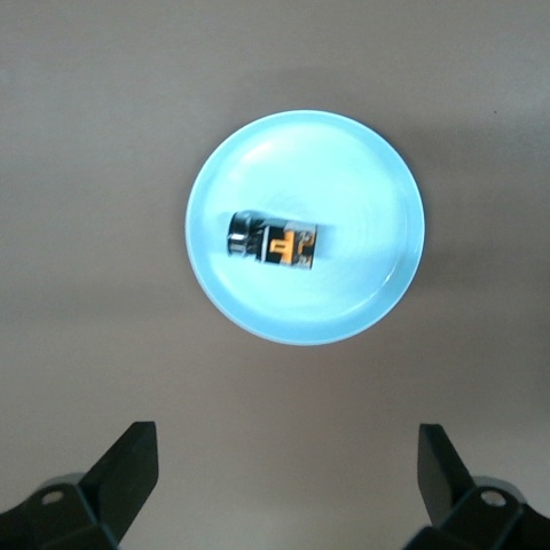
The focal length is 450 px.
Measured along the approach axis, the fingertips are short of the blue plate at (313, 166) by 19 cm.
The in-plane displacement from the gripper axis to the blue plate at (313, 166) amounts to 1 cm right and 13 cm up.
